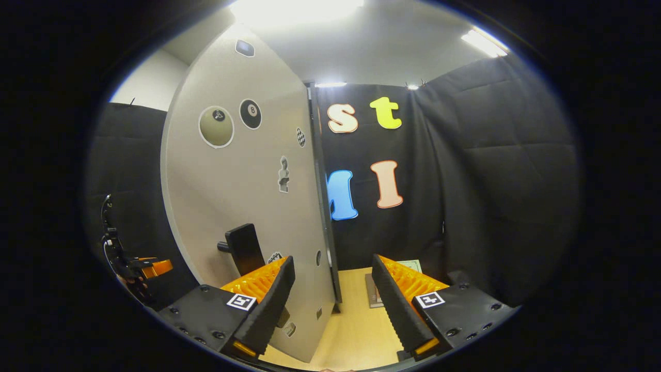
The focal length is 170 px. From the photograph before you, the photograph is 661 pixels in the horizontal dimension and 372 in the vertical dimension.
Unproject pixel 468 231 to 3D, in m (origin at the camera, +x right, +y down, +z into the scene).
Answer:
(0.691, 0.237, 0.594)

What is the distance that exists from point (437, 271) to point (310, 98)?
3.658 ft

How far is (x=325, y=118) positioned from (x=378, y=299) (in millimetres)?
1116

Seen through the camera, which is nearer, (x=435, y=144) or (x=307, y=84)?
(x=307, y=84)

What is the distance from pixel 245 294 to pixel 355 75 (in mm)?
1595

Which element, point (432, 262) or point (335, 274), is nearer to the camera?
point (335, 274)

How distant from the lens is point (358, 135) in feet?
3.150

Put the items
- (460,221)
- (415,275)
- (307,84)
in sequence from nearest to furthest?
1. (415,275)
2. (307,84)
3. (460,221)

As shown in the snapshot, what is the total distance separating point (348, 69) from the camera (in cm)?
110.1

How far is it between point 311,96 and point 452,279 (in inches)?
43.56

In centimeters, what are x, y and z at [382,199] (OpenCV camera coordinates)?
(30.3, 6.0, 93.7)

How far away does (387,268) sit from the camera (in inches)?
4.40

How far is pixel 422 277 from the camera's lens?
0.294 ft

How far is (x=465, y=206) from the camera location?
64.4 centimetres

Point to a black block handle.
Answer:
[242, 249]

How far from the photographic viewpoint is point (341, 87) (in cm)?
97.6

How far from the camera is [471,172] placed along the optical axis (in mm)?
620

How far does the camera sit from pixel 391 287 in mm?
87
